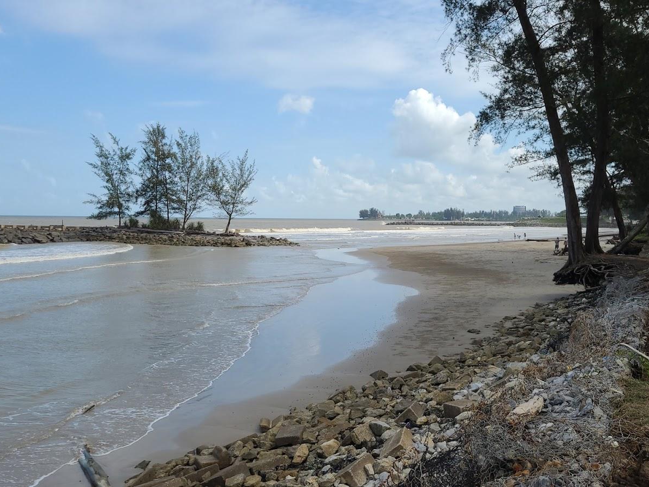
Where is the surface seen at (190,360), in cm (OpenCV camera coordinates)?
(-242, 211, 983)

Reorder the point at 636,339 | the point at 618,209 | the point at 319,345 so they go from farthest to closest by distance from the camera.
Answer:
the point at 618,209
the point at 319,345
the point at 636,339

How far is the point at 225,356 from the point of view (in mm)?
10097

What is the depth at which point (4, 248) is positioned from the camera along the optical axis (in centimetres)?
3958

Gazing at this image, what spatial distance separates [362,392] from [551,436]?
3680 millimetres

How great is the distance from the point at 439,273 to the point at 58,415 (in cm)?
1877

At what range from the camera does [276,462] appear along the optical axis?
5.20m

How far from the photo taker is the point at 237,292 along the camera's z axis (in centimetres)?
1826

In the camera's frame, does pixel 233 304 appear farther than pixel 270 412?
Yes

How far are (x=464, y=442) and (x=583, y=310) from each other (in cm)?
777

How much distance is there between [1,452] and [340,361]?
5.28m

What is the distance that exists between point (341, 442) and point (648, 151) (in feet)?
54.9

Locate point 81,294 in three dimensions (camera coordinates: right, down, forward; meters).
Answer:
(-7.79, 1.64, 17.44)

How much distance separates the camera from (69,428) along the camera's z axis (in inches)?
262

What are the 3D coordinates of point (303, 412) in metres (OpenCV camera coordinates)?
(-0.26, 2.15, 6.91)

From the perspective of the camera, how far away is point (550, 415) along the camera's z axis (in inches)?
177

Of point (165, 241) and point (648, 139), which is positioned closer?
point (648, 139)

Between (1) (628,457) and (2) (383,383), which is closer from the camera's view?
(1) (628,457)

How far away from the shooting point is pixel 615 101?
46.6 ft

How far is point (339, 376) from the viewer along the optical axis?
28.6ft

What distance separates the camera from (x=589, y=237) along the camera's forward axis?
55.2ft

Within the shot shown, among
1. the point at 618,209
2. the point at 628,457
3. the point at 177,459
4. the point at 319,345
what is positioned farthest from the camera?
the point at 618,209

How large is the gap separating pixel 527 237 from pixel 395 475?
67495 millimetres
